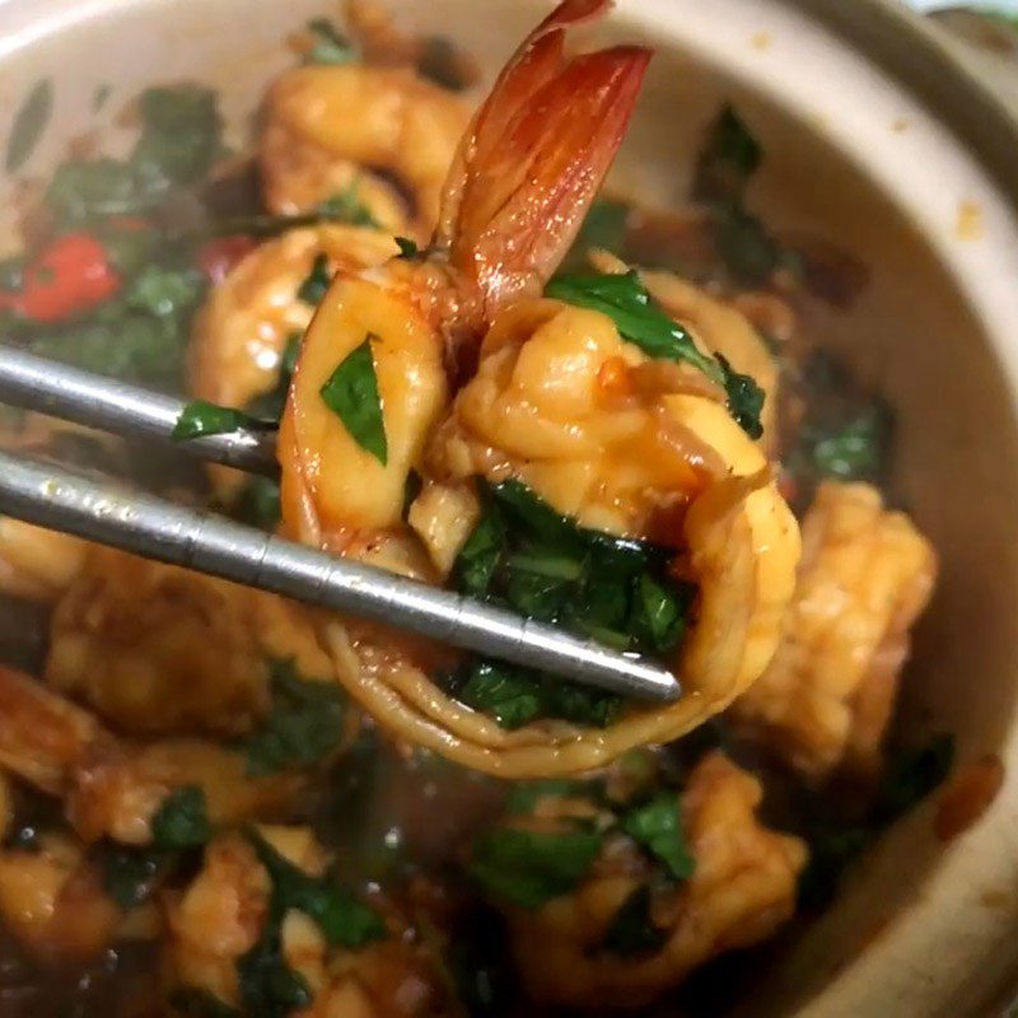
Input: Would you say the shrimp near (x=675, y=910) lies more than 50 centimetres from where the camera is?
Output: No
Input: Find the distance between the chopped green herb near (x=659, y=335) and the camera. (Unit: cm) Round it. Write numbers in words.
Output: Twenty centimetres
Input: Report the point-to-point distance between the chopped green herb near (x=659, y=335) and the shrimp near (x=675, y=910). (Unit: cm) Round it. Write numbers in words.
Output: Eight centimetres
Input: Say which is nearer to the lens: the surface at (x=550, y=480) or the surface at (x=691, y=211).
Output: The surface at (x=550, y=480)
